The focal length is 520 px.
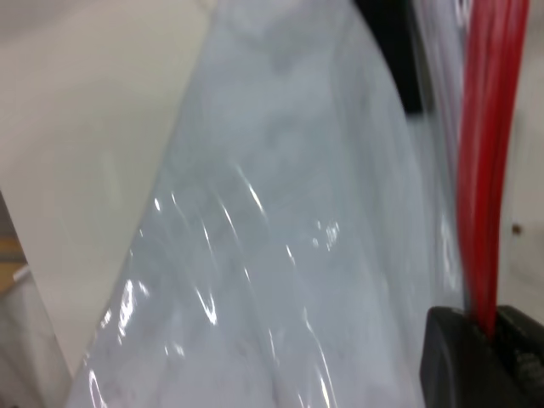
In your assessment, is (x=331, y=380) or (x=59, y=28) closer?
(x=331, y=380)

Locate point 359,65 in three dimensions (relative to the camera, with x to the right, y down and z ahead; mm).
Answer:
(44, -67, 245)

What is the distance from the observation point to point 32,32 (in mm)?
337

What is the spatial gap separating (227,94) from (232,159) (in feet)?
0.116

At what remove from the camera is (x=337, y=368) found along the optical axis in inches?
9.34

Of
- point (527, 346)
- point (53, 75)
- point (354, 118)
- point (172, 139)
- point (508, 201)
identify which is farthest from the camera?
point (53, 75)

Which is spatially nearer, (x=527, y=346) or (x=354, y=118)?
(x=527, y=346)

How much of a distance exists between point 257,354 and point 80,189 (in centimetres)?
14.4

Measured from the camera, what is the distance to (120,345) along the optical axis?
0.933 ft

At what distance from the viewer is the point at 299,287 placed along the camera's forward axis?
24.7 cm

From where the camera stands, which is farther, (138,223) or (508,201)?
(138,223)

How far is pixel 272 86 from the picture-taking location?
264 mm

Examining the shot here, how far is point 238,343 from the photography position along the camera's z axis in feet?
0.842

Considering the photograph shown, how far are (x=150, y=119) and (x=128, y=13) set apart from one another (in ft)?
0.224

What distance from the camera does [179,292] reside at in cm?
27.3

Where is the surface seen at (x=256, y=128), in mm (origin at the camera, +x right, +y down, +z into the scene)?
(-6, -41, 265)

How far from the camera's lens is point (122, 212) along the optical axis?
0.294m

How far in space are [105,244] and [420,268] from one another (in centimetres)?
17.3

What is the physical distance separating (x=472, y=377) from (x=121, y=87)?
0.261 metres

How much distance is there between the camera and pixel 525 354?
102 mm

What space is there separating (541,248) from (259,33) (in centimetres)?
16.8

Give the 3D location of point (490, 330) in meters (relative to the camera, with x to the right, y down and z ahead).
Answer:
(0.048, 0.026, 0.112)

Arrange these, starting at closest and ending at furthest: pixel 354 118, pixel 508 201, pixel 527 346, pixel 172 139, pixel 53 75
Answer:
pixel 527 346 → pixel 508 201 → pixel 354 118 → pixel 172 139 → pixel 53 75
